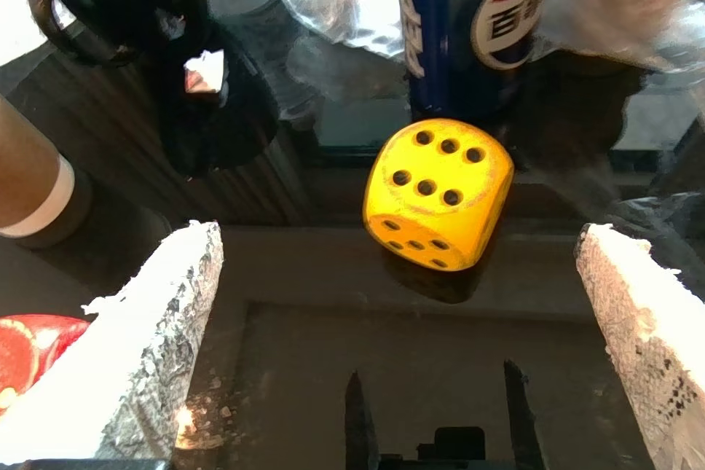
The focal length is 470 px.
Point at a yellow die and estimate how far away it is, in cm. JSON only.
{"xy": [438, 194], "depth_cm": 19.1}
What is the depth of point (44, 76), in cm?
34.0
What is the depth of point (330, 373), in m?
0.216
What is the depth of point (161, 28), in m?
0.279
